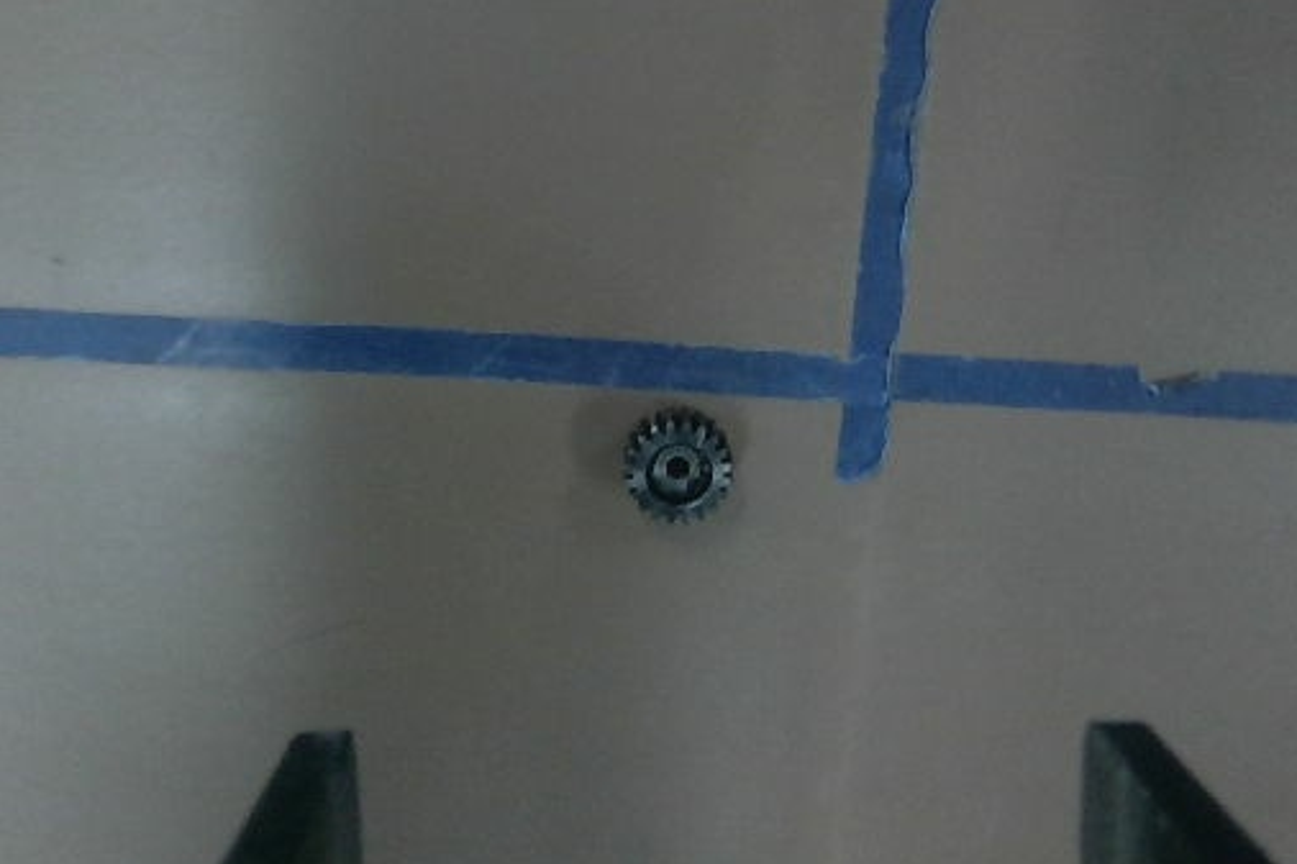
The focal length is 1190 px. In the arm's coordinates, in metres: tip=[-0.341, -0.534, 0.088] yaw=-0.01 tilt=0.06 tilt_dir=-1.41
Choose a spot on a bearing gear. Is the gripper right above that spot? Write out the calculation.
Bearing gear: pixel (677, 460)
Going straight down, the gripper lands at: (677, 525)
Gap right in the picture ≈ 0.000 m
Gap up in the picture ≈ 0.015 m
Picture right, in the arm's axes = (cos(yaw), sin(yaw)) = (cos(-0.01), sin(-0.01)) = (1.000, -0.010)
Picture up, in the arm's axes = (-sin(yaw), cos(yaw)) = (0.010, 1.000)
Move = gap right · picture right + gap up · picture up = 0.000 · (1.000, -0.010) + 0.015 · (0.010, 1.000) = (0.000, 0.015) m
Target = tip + move = (-0.341, -0.534) + (0.000, 0.015) = (-0.341, -0.519) m
Distance to move = √(0.000² + 0.015²) = 0.015 m
Lined up (within 0.02 m)? 0.015 < 0.02, so yes
